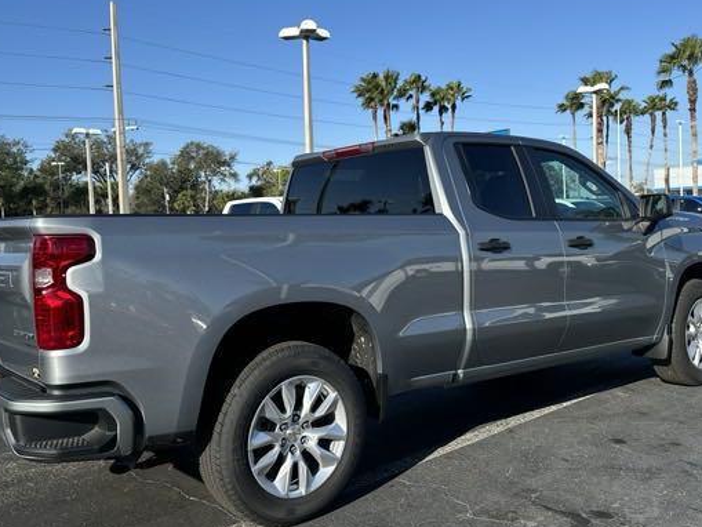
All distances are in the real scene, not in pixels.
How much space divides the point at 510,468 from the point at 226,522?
165cm

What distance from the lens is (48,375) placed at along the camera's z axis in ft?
10.1

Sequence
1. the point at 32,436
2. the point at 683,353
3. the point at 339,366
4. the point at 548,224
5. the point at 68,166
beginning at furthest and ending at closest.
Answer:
the point at 68,166 > the point at 683,353 > the point at 548,224 > the point at 339,366 > the point at 32,436

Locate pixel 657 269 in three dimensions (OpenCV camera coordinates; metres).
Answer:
(2.25, 0.04, 5.49)

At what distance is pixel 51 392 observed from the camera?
10.2 ft

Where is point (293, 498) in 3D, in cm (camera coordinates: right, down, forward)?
(-28, 112, 360)

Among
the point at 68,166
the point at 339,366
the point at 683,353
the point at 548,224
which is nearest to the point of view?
the point at 339,366

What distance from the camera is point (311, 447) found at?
3679 millimetres

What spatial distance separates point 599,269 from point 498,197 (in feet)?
3.15

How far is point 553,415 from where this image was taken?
17.5 ft

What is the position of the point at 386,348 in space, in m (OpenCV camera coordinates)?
(0.19, 0.44, 3.93)

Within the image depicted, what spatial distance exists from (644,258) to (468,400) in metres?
1.70

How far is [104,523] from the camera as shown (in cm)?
371

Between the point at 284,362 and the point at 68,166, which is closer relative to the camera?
the point at 284,362

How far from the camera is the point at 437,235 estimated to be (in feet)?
13.6

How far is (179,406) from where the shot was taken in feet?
10.8

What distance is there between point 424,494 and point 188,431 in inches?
53.5

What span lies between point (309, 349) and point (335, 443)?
508mm

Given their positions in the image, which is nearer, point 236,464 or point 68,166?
point 236,464

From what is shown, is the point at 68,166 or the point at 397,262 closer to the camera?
the point at 397,262

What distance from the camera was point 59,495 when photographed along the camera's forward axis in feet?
13.4

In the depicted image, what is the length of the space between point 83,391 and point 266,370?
0.81 metres

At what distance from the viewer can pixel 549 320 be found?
4.68 meters
